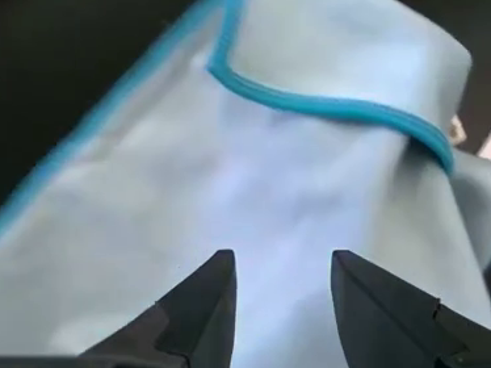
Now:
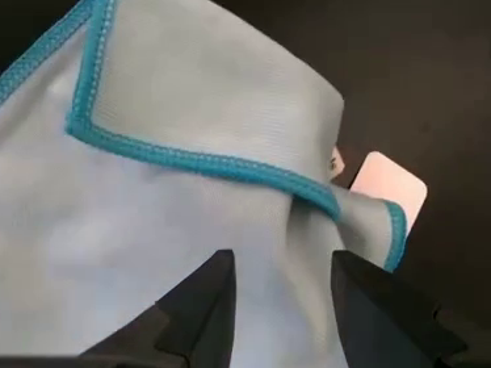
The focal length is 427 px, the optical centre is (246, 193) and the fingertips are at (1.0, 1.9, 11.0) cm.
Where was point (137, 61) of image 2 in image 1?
[273, 18]
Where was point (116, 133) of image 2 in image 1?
[251, 80]
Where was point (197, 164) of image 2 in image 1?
[321, 108]
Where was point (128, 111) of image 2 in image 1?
[261, 61]
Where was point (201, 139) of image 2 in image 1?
[326, 87]
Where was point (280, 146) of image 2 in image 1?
[399, 93]
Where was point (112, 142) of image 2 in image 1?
[247, 88]
